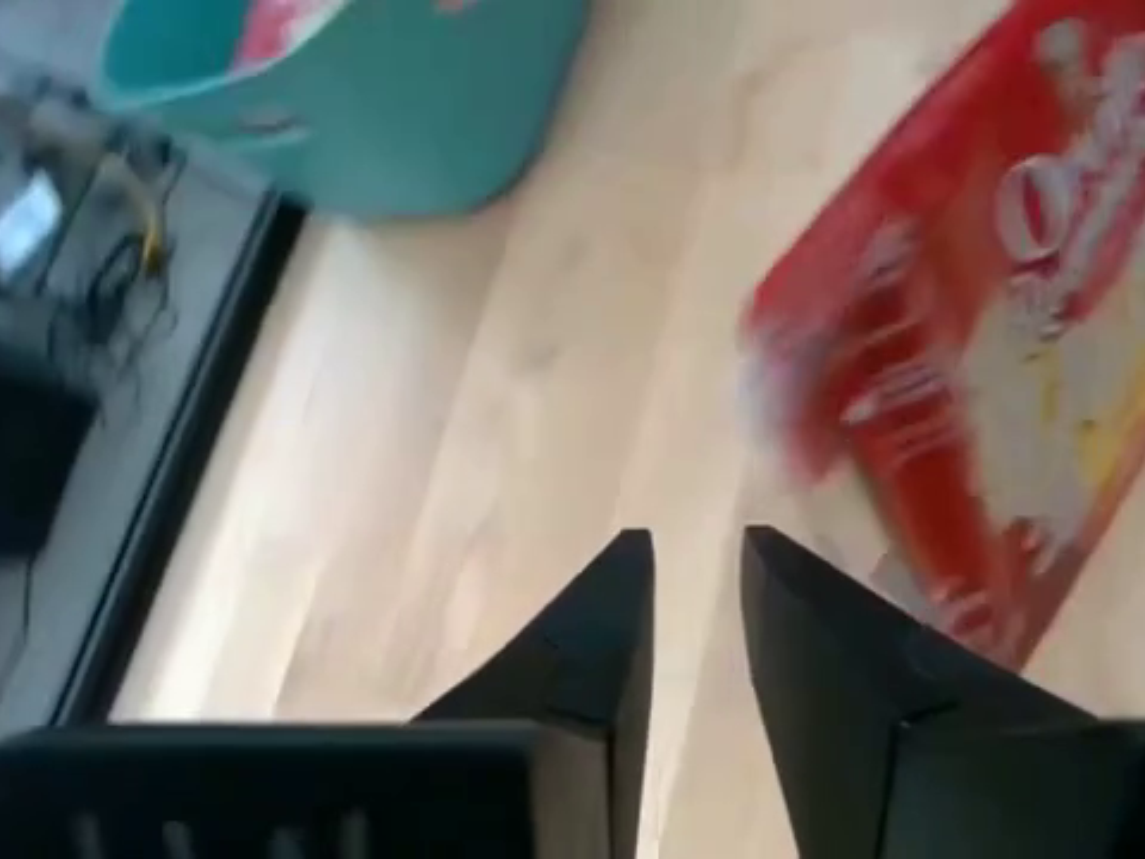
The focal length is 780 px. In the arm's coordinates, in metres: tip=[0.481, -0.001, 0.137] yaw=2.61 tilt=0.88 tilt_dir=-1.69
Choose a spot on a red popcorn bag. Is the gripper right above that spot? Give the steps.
Red popcorn bag: at (983, 325)
Spot straight below the gripper: (876, 686)
Offset right in the image: about 0.044 m
Offset up in the image: about 0.049 m
Image right, in the arm's axes = (cos(yaw), sin(yaw)) = (cos(2.61), sin(2.61)) = (-0.862, 0.507)
Image up, in the arm's axes = (-sin(yaw), cos(yaw)) = (-0.507, -0.862)
Move = offset right * image right + offset up * image up = 0.044 * (-0.862, 0.507) + 0.049 * (-0.507, -0.862) = (-0.063, -0.020) m
Target = tip + move = (0.481, -0.001) + (-0.063, -0.020) = (0.418, -0.021) m
Length of the move = sqrt((-0.063)^2 + (-0.020)^2) = 0.066 m
Lined up (within 0.02 m)? 0.066 >= 0.02, so no
